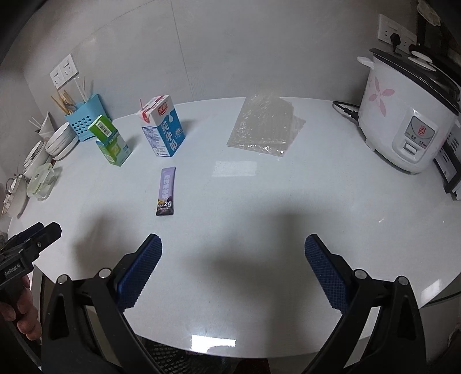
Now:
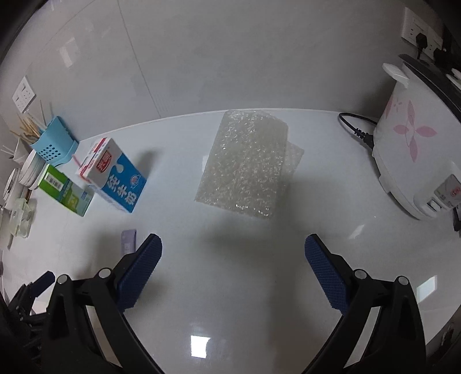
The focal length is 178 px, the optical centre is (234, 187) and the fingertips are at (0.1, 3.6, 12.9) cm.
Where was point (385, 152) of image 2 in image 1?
[366, 118]
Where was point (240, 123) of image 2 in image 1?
[258, 103]
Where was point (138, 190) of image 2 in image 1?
[179, 141]
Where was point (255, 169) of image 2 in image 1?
[270, 129]
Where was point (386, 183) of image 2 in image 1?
[371, 142]
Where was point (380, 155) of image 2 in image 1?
[363, 121]
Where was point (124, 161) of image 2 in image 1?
[174, 115]
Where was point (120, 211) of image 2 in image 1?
[161, 157]
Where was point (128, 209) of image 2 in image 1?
[170, 153]
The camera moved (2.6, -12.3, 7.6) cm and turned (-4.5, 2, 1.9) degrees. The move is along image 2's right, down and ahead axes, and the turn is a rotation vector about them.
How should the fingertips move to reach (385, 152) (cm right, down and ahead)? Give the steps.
In image 1: (366, 118)
Lens distortion: too large to triangulate
Estimated depth ≈ 20.1 cm
Right of the camera ≈ 23.7 cm
Down from the camera ≈ -5.5 cm
From the fingertips = (right, down, depth) - fingertips = (23.7, -5.5, 20.1) - (0.1, 3.6, 12.9) = (23.6, -9.1, 7.2) cm
Between the fingers? no
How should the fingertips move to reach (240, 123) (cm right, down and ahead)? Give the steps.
In image 1: (258, 103)
Lens distortion: too large to triangulate
Estimated depth ≈ 32.3 cm
Right of the camera ≈ 1.1 cm
Down from the camera ≈ -12.1 cm
From the fingertips = (right, down, depth) - fingertips = (1.1, -12.1, 32.3) - (0.1, 3.6, 12.9) = (1.0, -15.7, 19.4) cm
Between the fingers? no
